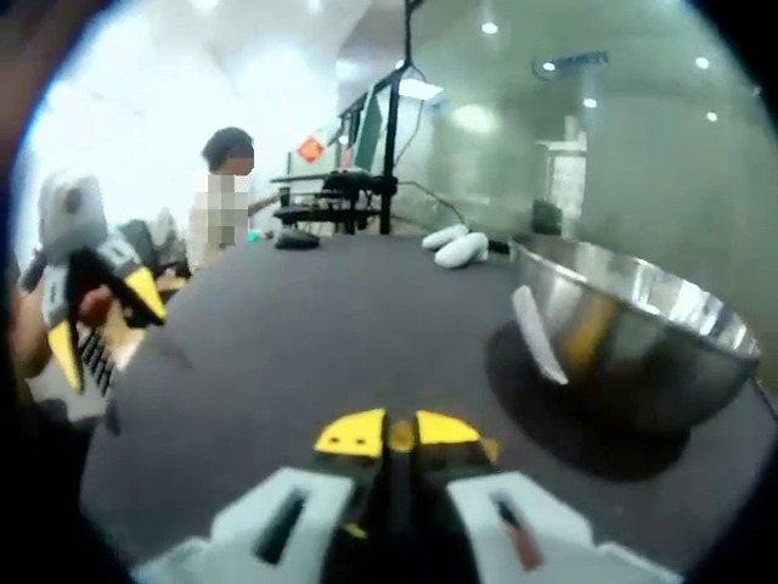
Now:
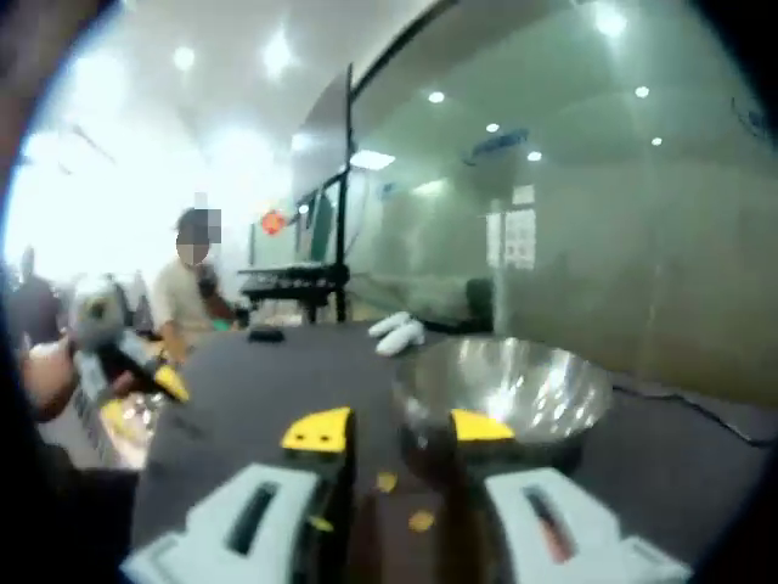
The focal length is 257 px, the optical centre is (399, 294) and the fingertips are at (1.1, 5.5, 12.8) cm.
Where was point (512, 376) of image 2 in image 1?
[641, 290]
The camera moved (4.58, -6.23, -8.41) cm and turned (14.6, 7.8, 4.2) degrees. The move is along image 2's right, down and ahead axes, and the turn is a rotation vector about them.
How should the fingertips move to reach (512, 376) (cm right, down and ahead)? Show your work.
In image 1: (641, 290)
Lens distortion: too large to triangulate
Depth ~ 26.6 cm
Right of the camera ~ 13.1 cm
Down from the camera ~ 9.5 cm
From the fingertips = (right, down, depth) - fingertips = (13.1, 9.5, 26.6) - (1.1, 5.5, 12.8) = (12.0, 4.0, 13.8) cm
Would the fingertips close on that exact spot? no
